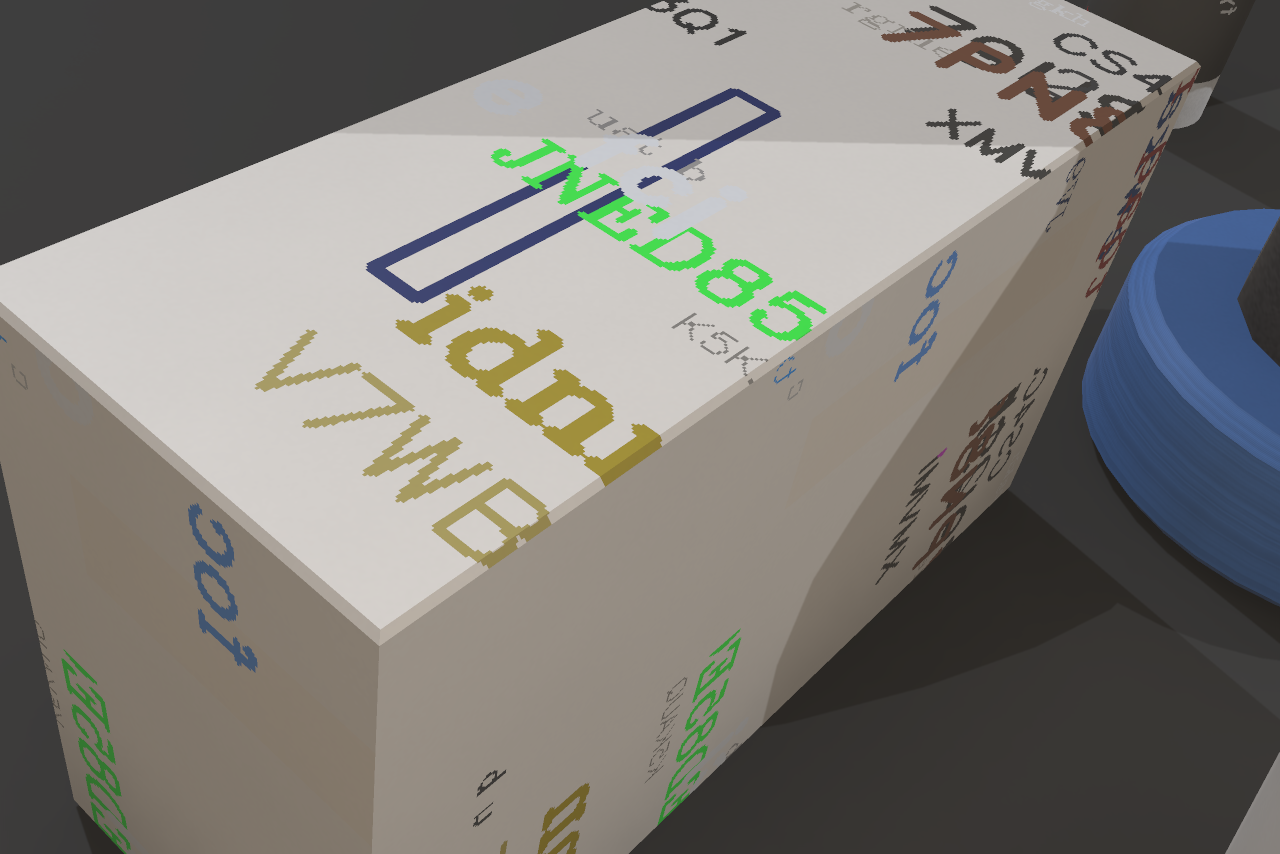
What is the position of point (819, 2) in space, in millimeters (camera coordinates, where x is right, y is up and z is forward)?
(28, 66, 221)

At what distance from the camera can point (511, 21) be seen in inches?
16.00

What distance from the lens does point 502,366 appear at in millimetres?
147

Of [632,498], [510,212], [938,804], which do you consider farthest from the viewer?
[938,804]

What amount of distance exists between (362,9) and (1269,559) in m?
0.276

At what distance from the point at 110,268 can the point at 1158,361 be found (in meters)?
0.202

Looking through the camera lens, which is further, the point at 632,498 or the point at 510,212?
the point at 510,212

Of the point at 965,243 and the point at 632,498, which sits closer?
the point at 632,498

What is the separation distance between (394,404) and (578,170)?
49mm

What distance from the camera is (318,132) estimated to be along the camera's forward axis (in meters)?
0.350

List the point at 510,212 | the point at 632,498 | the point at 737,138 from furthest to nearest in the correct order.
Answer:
the point at 737,138, the point at 510,212, the point at 632,498

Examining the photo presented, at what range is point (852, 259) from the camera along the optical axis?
170mm

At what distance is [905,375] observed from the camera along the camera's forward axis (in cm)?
19.3

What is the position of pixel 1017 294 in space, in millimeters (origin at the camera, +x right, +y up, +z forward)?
(57, 20, 215)

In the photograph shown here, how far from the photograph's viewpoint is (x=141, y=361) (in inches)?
5.48

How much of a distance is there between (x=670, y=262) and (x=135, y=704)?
8.2 centimetres

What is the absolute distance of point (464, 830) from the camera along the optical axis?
15.7 cm

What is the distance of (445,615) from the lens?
12.6cm

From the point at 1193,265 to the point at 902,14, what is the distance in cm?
11.1

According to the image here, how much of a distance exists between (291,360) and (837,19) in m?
0.114

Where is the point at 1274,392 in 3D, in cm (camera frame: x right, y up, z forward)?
(12.0, 0.7, 26.9)

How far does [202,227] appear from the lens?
0.513 feet

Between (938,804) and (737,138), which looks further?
(938,804)
